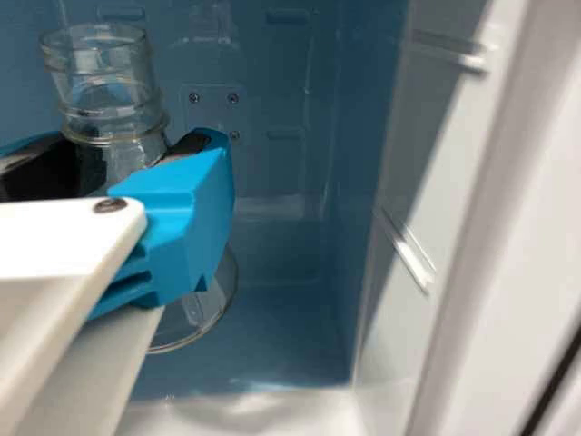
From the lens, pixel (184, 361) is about 323 millimeters away.
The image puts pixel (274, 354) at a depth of 327 millimeters.
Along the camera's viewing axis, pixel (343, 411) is 286 millimeters out.
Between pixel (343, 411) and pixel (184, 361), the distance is 131 millimeters.
